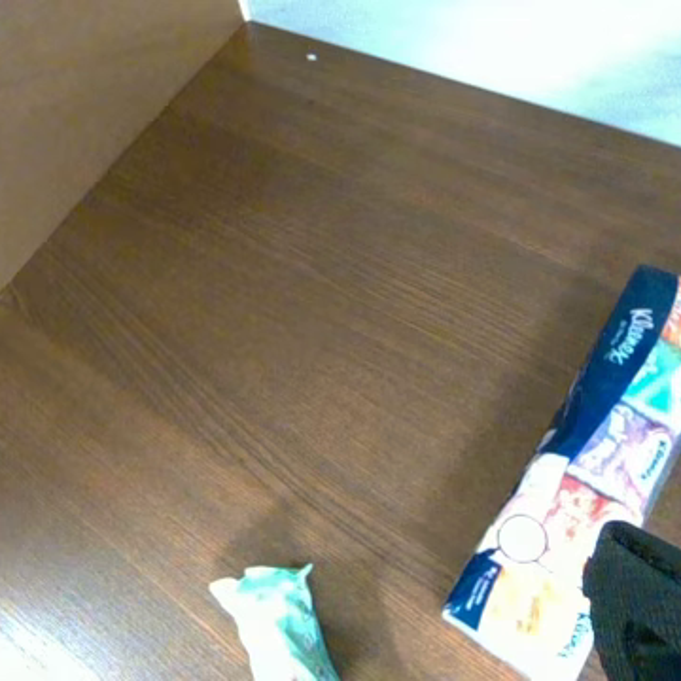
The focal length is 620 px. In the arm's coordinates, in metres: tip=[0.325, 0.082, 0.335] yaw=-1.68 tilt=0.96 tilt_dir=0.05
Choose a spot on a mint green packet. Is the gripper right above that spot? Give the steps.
Mint green packet: pixel (265, 602)
Going straight down, the gripper lands at: (401, 638)
Error right in the picture ~ -0.078 m
Error up in the picture ~ 0.019 m
Picture right, in the arm's axes = (cos(yaw), sin(yaw)) = (cos(-1.68), sin(-1.68)) = (-0.109, -0.994)
Picture up, in the arm's axes = (-sin(yaw), cos(yaw)) = (0.994, -0.109)
Move = error right * picture right + error up * picture up = -0.078 * (-0.109, -0.994) + 0.019 * (0.994, -0.109) = (0.027, 0.075) m
Target = tip + move = (0.325, 0.082) + (0.027, 0.075) = (0.352, 0.157) m
Length of the move = sqrt(0.027**2 + 0.075**2) = 0.080 m
Lined up (within 0.02 m)? 0.080 >= 0.02, so no
